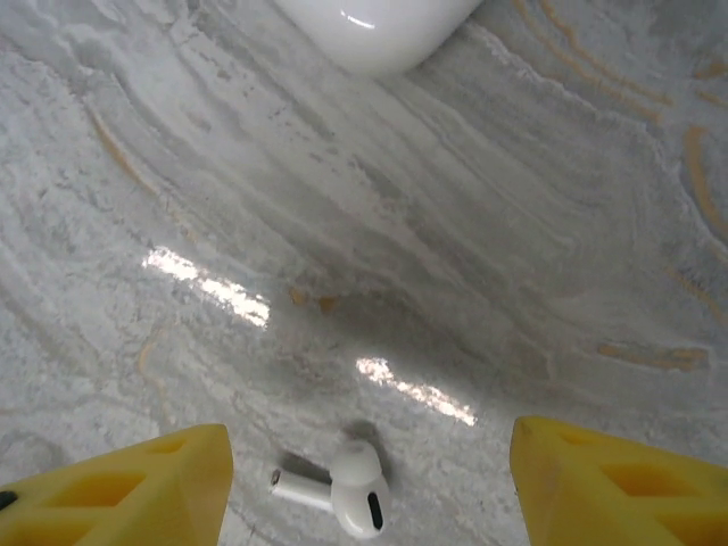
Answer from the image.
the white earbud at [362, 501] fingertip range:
0.025 meters
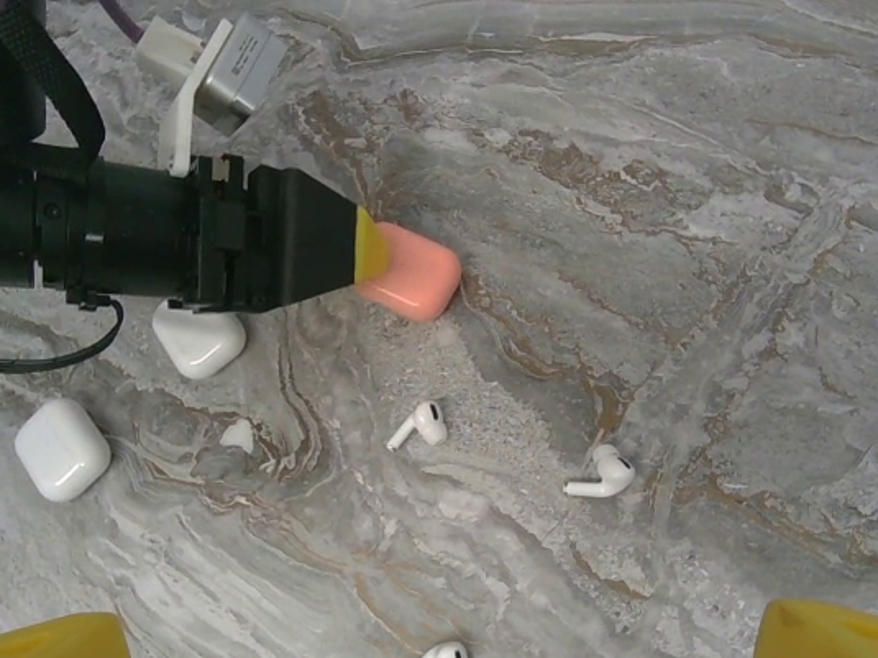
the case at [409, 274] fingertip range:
0.268 meters
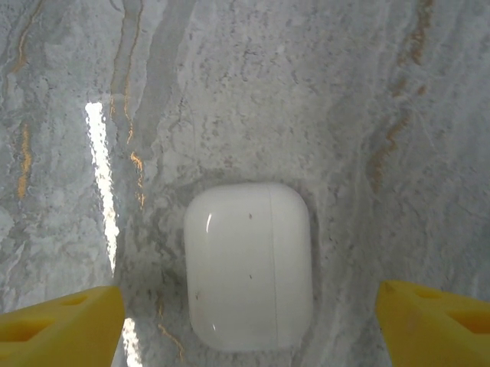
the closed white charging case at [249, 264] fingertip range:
0.010 meters
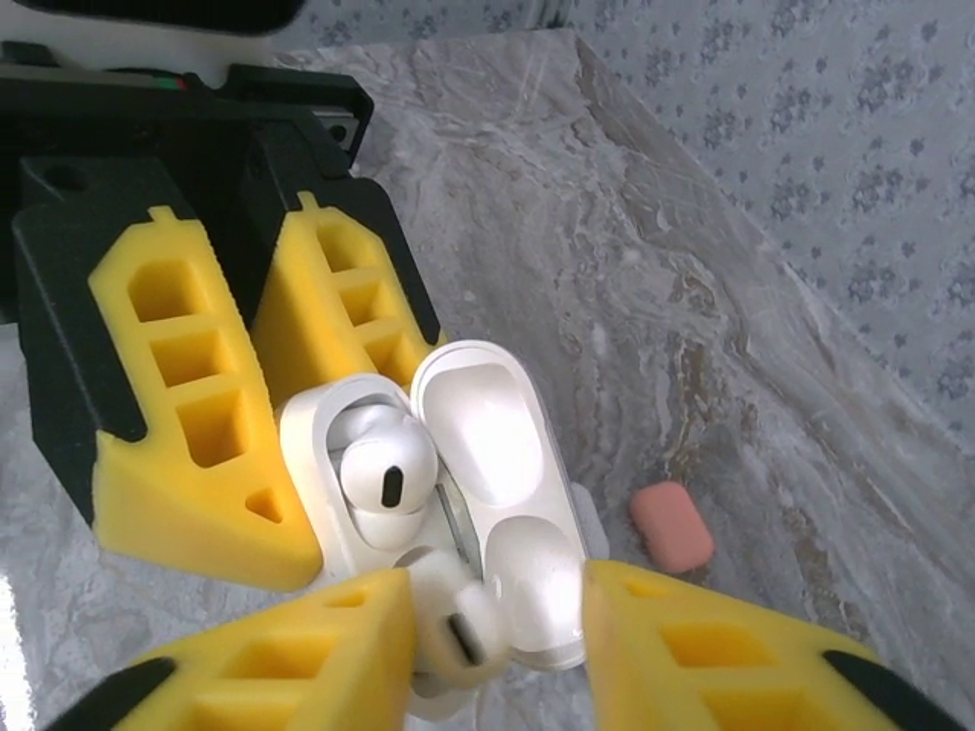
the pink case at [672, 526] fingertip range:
0.333 meters
